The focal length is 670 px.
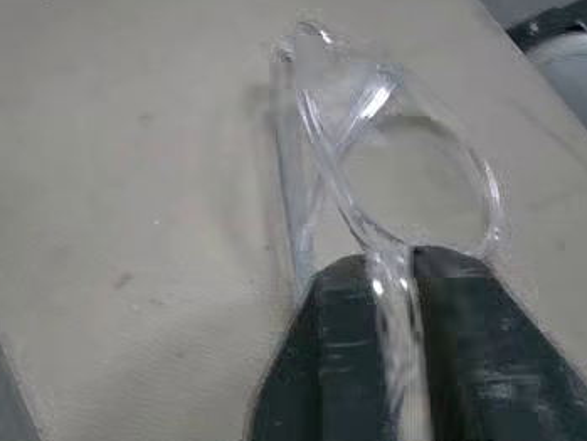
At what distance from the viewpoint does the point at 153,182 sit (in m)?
0.134

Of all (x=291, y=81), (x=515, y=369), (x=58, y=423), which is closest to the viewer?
(x=515, y=369)

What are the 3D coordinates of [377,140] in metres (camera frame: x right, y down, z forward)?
(0.017, -0.016, 0.134)

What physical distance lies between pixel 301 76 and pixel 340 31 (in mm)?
18

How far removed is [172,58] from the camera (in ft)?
0.488

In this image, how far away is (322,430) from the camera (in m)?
0.063

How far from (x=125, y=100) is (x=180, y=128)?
1.4 centimetres

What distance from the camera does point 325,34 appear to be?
6.02 inches

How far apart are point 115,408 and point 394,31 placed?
0.103m

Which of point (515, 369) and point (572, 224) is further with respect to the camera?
point (572, 224)

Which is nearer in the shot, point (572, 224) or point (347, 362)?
point (347, 362)

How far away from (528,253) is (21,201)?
0.332ft

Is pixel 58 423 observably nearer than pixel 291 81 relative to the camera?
Yes

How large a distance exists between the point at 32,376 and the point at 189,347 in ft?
0.087

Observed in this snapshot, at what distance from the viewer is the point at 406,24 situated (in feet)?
0.517

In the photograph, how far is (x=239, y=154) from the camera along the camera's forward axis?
5.44 inches

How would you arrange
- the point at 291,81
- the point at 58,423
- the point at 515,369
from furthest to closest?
the point at 291,81
the point at 58,423
the point at 515,369

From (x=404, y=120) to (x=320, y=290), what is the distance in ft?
0.214

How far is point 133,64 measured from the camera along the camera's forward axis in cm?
14.7

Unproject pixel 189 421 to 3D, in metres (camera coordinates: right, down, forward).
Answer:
(-0.018, 0.034, 0.114)

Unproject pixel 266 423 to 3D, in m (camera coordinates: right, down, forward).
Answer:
(-0.003, 0.020, 0.065)

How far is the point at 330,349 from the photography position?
7.3cm

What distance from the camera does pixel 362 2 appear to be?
0.160m
